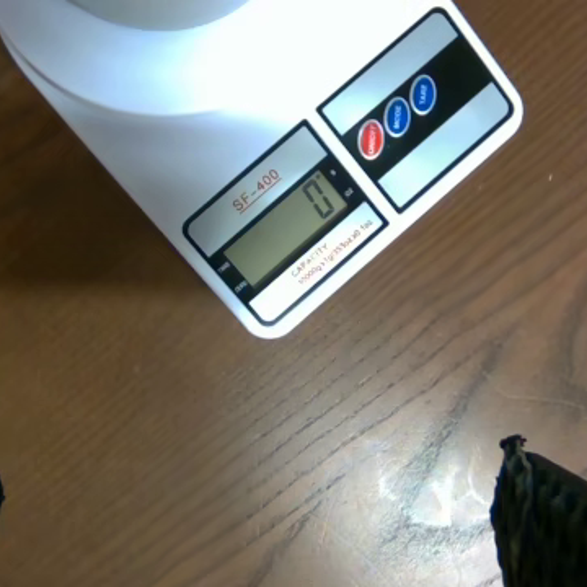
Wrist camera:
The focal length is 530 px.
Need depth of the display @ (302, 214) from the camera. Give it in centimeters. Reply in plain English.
From where the picture was taken, the display @ (302, 214) is about 21.7 cm away.
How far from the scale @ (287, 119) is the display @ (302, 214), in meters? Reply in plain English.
The 3D distance between the display @ (302, 214) and the scale @ (287, 119) comes to 0.038 m.
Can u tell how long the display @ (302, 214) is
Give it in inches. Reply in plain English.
The longest visible dimension of the display @ (302, 214) is 2.0 in.
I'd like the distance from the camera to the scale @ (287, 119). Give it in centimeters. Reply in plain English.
The range from the camera to the scale @ (287, 119) is 21.3 cm.
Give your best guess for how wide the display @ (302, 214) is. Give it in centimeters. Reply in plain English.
The span of the display @ (302, 214) from edge to edge is 1.9 cm.
